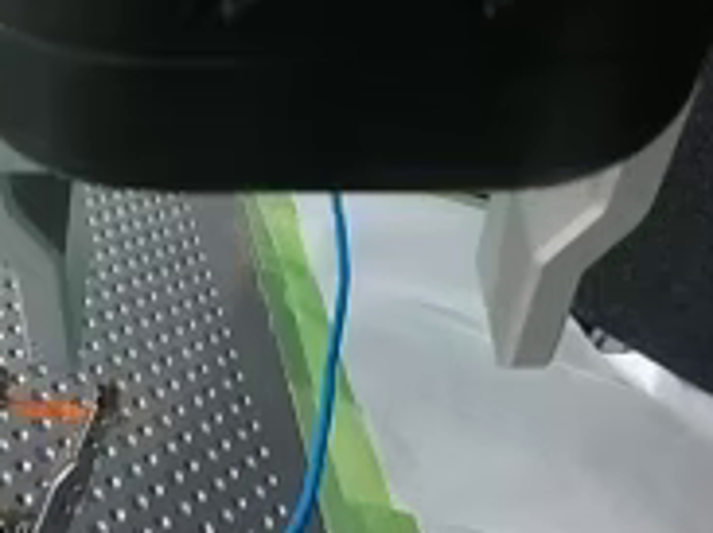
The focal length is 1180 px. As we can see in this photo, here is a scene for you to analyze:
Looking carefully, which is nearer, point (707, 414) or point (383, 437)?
point (383, 437)

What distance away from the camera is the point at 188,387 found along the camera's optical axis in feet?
1.917

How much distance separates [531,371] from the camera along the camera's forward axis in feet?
2.654

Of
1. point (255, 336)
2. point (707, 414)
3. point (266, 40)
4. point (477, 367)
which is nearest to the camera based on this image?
point (266, 40)

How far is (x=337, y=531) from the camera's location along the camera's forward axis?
0.539 m

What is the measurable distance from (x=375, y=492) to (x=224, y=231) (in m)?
0.234

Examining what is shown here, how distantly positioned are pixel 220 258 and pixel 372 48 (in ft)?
2.086

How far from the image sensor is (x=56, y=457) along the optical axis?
0.495 metres

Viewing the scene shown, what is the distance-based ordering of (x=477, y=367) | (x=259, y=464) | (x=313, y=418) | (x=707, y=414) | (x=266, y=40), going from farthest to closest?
(x=707, y=414) → (x=477, y=367) → (x=313, y=418) → (x=259, y=464) → (x=266, y=40)

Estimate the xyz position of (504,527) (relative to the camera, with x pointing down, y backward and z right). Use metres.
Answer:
(0.131, -0.606, 0.073)

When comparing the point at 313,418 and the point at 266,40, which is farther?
the point at 313,418

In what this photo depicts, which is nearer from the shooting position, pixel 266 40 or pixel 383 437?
pixel 266 40

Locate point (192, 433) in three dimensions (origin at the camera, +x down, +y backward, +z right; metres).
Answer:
(0.079, -0.551, -0.077)

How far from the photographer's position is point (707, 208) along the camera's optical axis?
87.7cm

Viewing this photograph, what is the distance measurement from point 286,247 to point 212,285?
98 mm

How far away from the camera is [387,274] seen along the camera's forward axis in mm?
816

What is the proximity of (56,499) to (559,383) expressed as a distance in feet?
1.926

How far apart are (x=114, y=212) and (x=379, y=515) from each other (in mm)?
260

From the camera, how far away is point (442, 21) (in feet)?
0.276

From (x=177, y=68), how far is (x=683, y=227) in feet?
2.757

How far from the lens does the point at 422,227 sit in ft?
3.020

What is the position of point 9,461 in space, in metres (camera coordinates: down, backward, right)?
(0.081, -0.479, -0.144)

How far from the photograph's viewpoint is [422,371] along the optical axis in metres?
0.720
